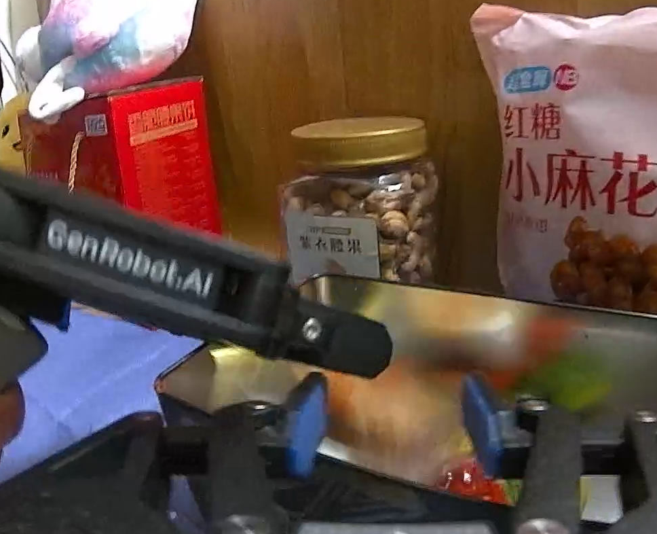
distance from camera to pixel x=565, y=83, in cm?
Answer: I'd say 19.5 cm.
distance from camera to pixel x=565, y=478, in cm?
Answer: I'd say 6.4 cm.
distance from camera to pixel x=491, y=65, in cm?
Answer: I'd say 23.5 cm.
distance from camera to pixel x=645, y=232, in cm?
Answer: I'd say 18.4 cm.
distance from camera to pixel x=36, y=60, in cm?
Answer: I'd say 36.2 cm.
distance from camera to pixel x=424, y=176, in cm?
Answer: I'd say 27.5 cm.
